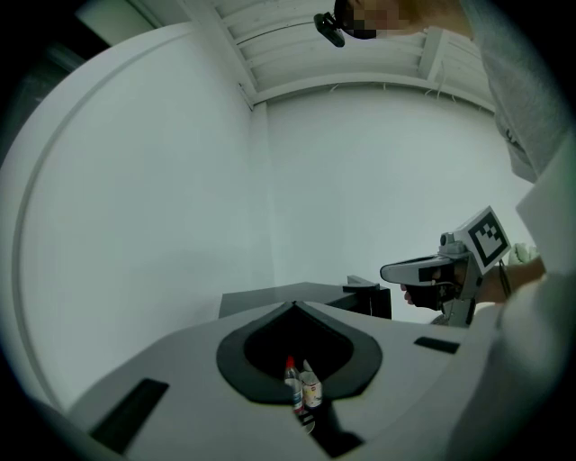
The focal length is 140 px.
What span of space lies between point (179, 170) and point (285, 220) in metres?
0.62

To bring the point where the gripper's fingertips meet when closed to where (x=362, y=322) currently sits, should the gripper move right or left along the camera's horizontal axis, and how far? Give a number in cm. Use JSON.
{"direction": "right", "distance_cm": 3.7}

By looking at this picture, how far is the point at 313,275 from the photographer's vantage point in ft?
2.52

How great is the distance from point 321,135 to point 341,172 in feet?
1.23

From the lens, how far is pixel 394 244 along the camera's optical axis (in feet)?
2.28

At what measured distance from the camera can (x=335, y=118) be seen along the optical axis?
0.93 metres

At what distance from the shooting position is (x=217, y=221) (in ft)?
1.90

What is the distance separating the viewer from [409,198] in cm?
71.3

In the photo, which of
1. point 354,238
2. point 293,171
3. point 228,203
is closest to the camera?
point 228,203

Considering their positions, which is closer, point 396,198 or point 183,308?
point 183,308

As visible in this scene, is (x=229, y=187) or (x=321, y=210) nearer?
(x=229, y=187)

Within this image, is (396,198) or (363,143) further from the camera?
(363,143)

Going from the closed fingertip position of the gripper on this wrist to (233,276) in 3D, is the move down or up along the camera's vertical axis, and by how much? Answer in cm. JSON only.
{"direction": "down", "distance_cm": 17.1}

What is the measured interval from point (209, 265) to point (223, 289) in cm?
13.5

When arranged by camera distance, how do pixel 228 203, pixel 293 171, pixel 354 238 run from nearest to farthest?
pixel 228 203 < pixel 354 238 < pixel 293 171

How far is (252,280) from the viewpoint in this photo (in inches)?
30.52

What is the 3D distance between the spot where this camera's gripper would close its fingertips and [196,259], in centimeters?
48.2

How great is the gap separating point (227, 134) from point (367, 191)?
0.96 metres

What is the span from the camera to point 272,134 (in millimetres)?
1014

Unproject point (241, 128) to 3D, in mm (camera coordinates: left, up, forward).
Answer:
(372, 811, 885)

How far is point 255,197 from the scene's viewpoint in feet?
2.88

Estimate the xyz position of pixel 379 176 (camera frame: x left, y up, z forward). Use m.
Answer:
(-0.606, 0.367, 0.780)

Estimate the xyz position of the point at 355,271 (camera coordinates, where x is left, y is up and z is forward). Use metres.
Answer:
(-0.386, -0.232, 0.722)

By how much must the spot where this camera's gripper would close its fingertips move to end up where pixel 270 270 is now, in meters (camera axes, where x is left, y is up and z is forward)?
(0.117, -0.176, 0.662)

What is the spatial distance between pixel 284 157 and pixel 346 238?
2.383ft

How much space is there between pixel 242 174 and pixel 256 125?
60.4 cm

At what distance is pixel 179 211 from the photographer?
0.40 metres
